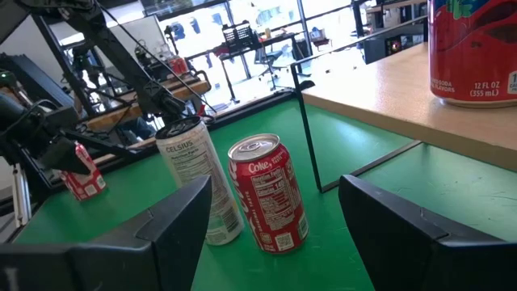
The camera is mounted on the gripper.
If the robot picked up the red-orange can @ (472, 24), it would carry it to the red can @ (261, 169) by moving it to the left in the frame.
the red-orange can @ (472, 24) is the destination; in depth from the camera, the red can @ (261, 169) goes closer
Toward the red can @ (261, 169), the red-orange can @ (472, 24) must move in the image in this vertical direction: down.
